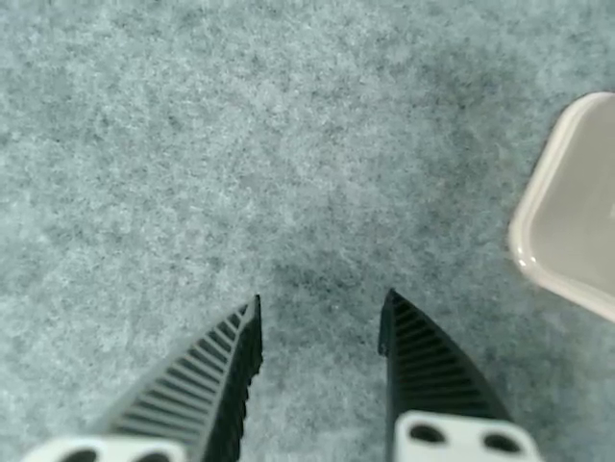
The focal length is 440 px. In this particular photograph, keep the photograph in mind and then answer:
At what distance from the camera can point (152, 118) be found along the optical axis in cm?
12.0

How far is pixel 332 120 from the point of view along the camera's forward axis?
123mm

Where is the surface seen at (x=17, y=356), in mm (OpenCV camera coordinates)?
(-75, 34, 117)

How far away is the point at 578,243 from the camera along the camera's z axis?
12.6 centimetres

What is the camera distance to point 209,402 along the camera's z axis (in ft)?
0.260

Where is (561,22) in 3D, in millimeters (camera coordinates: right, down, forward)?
(76, -59, 128)

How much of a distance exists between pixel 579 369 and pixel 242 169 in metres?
0.114

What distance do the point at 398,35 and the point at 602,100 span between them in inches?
2.41

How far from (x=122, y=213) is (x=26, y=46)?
0.169ft

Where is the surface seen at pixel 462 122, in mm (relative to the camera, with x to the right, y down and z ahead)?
(47, -30, 126)

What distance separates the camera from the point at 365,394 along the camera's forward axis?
124 millimetres

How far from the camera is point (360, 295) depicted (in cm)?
12.4

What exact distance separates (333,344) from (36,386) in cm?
8.0

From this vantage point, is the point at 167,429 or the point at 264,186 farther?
the point at 264,186

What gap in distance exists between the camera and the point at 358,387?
4.87 inches

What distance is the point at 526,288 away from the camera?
0.127 metres

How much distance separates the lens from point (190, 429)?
0.240 feet

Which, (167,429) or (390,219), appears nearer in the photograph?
(167,429)

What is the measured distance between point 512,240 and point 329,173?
0.184 ft
